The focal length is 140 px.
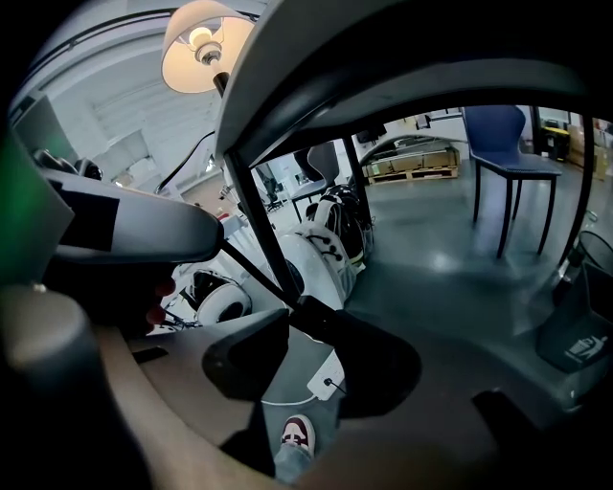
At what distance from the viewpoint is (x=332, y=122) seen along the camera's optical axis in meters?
0.409

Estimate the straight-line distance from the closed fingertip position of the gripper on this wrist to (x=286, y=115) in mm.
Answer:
204

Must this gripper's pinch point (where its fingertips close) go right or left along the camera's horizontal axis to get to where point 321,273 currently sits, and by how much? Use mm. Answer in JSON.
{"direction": "right", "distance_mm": 43}

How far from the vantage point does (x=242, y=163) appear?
25.4 cm

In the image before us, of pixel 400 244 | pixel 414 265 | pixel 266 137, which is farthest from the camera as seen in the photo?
pixel 400 244

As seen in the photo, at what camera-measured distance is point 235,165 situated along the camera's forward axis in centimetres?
25.1

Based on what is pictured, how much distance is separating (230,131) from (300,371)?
76.4 centimetres

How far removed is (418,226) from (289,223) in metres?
2.212

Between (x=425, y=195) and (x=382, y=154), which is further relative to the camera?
(x=382, y=154)

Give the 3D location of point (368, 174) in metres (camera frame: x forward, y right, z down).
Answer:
(1.914, 0.819, -0.959)

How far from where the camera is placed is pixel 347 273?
0.607 meters

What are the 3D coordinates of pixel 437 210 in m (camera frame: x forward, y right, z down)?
(0.910, 0.980, -0.241)

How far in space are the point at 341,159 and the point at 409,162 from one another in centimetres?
157.3

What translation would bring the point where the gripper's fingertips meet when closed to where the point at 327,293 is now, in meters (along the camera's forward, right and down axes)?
(0.447, 0.068, 0.156)

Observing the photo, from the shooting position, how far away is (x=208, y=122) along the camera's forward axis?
2.243 metres

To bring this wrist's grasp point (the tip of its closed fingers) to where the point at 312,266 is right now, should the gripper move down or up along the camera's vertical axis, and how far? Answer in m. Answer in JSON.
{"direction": "down", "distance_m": 0.042}

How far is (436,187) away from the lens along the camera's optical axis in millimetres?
1188

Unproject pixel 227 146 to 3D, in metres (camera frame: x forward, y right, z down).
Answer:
(0.221, -0.157, -0.176)

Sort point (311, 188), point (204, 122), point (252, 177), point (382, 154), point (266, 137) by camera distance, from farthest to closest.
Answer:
point (204, 122), point (382, 154), point (311, 188), point (252, 177), point (266, 137)

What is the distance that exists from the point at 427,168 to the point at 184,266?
276.2cm

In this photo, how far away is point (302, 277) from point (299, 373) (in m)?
0.410

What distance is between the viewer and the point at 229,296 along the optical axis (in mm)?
645

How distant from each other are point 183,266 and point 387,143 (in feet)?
8.499

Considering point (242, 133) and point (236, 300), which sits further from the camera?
point (236, 300)

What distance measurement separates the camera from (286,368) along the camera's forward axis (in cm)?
49.7

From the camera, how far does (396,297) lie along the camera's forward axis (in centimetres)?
56.7

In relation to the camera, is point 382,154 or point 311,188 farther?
point 382,154
